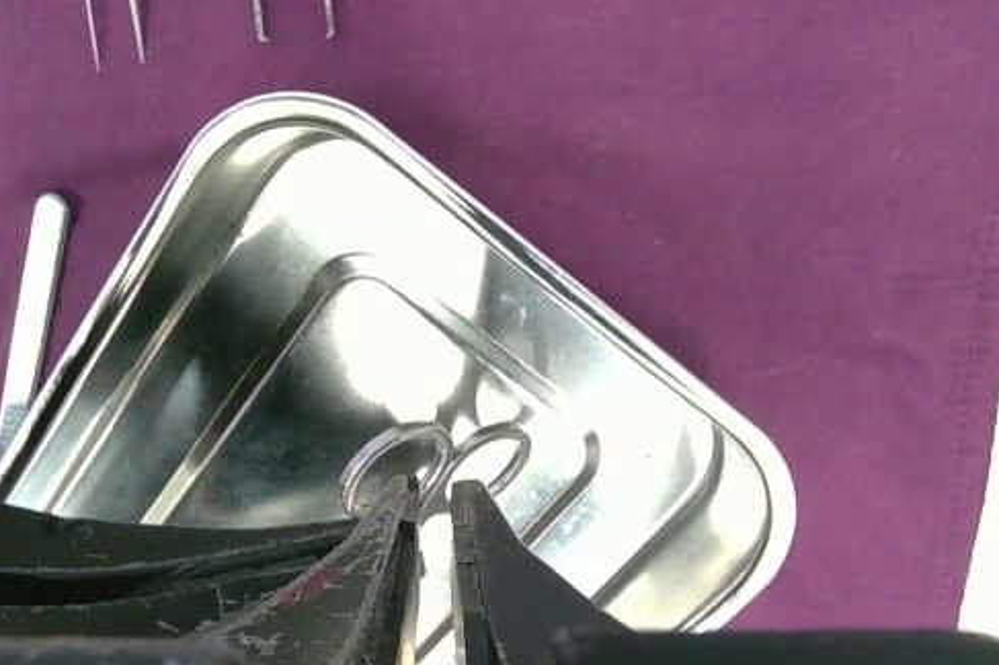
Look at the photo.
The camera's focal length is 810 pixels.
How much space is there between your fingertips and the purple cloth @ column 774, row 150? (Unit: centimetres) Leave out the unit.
12.1
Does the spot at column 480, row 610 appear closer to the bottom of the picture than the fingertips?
yes
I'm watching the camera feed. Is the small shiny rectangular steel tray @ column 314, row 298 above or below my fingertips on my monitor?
above
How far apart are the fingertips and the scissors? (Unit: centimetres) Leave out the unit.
8.1
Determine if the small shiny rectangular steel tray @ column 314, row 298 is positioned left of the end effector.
yes
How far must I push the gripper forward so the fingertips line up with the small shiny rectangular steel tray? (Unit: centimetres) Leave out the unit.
7.8
